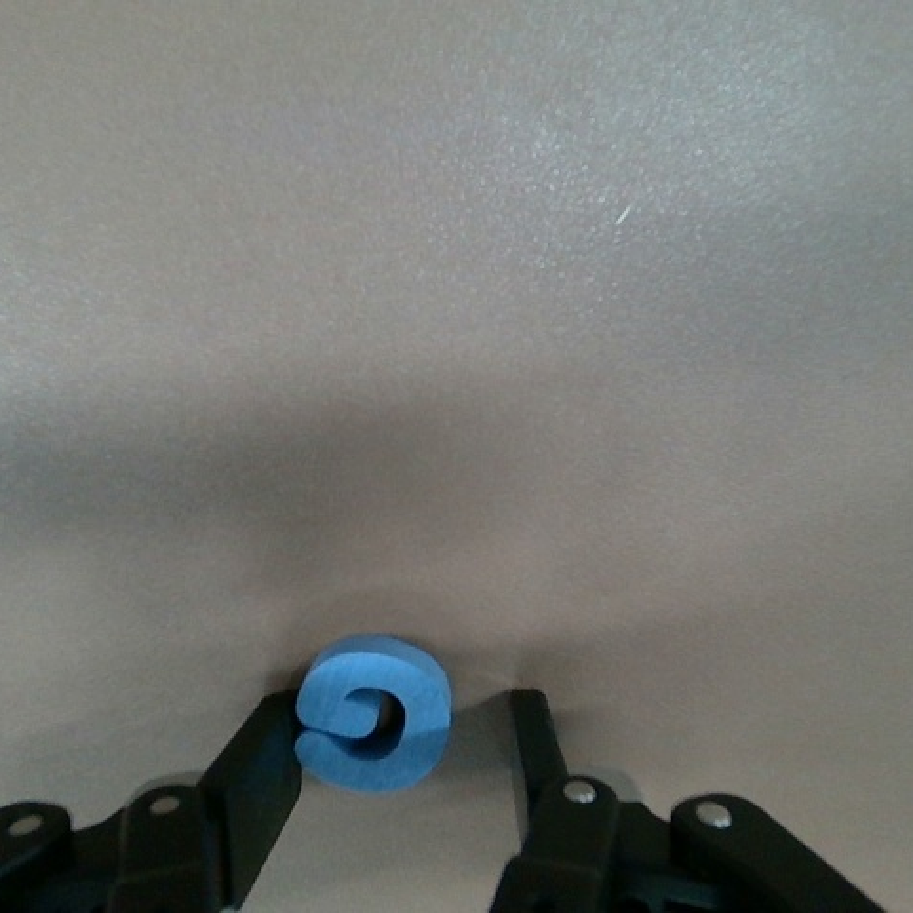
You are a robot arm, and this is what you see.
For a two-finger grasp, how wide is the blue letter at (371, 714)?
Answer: About 3.1 cm across.
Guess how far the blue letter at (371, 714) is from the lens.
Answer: 14.6 cm or so.
